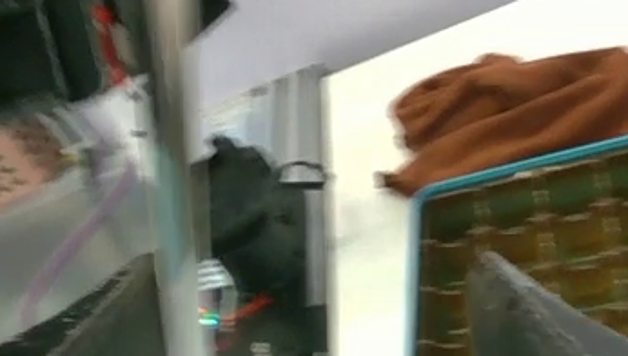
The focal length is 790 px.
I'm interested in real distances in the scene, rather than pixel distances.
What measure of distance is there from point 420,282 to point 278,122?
37.0 centimetres

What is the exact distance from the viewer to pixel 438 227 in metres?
0.570

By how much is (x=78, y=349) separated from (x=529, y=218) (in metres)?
0.481

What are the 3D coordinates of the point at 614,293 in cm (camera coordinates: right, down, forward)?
(18.3, 7.0, 47.4)

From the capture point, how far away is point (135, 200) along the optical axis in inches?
34.37

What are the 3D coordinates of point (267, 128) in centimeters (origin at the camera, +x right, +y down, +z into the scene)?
(-5.0, -5.4, 85.8)

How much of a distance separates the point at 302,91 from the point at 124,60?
0.697 meters

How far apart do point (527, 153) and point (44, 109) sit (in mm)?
492

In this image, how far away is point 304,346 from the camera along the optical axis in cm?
60.2

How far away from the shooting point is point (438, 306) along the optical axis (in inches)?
20.38

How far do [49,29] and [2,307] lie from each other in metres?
0.736

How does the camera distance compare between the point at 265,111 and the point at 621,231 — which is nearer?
the point at 621,231

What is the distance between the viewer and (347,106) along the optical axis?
2.694 feet

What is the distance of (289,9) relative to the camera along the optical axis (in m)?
0.868

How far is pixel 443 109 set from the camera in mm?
659

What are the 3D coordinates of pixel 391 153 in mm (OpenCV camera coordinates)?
(72, -23, 734)

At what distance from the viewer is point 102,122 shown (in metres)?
0.952

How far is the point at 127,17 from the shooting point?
7.56 inches

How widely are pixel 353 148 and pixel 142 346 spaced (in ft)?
2.099
